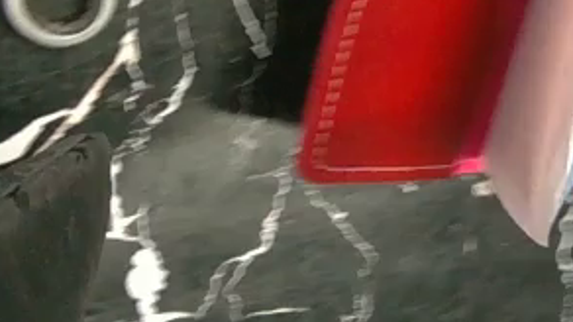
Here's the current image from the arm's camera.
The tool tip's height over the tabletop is 63 millimeters.
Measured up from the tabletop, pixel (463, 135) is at 30 millimeters.
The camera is 189 millimeters above the tabletop.
